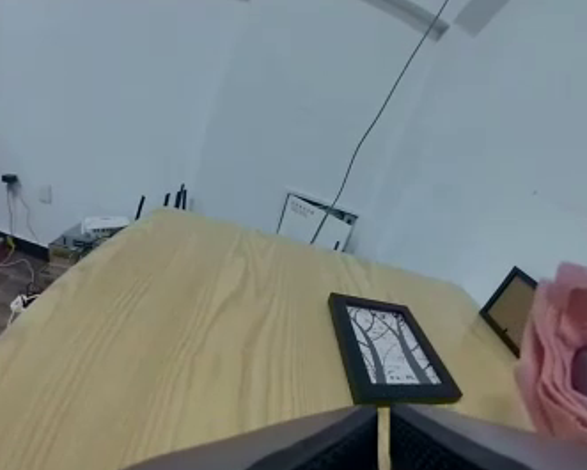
Say whether pixel (135, 256) is located less than 10 inches from the camera that shot this.
no

Say whether the cloth located at (555, 362) is located less than 2 inches from the camera that shot this.
no

Say whether pixel (529, 62) is located less than 9 inches from the camera that shot this.
no

Say whether pixel (135, 250) is located less than 7.7 inches from the camera that shot this.
no

Say whether pixel (270, 329) is located less than 20 inches from the camera that shot this.
yes

